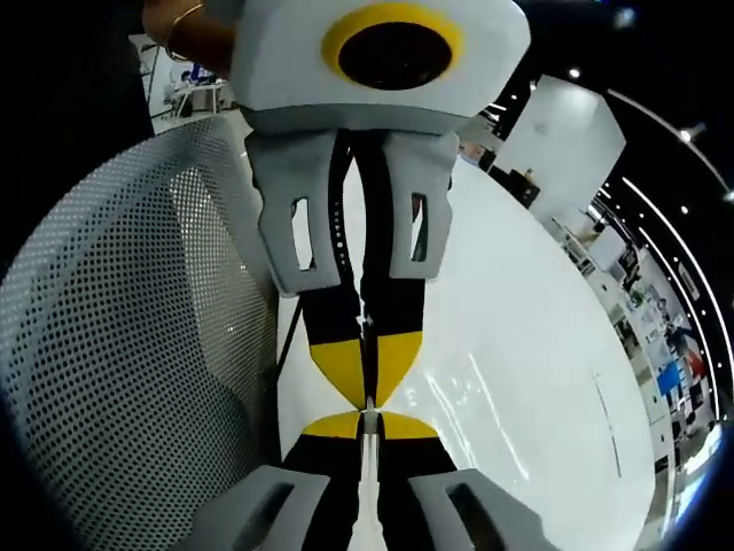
1. What is the depth value of the point at x=484, y=164?
a. 240.9 cm
b. 435.9 cm
c. 788.7 cm
d. 1426.9 cm
a
2. If I'm looking through this camera, how far away is the point at x=332, y=212?
a. 19.1 cm
b. 8.8 cm
b
3. Between the point at x=333, y=150 and the point at x=346, y=216, which is at greater depth?
a. the point at x=346, y=216
b. the point at x=333, y=150
a
4. Which one is deeper in the image, the point at x=362, y=220 or the point at x=547, y=225?
a. the point at x=362, y=220
b. the point at x=547, y=225
b
5. Less than 3 cm from the camera: is that where the point at x=286, y=153 is?
a. Yes
b. No
b
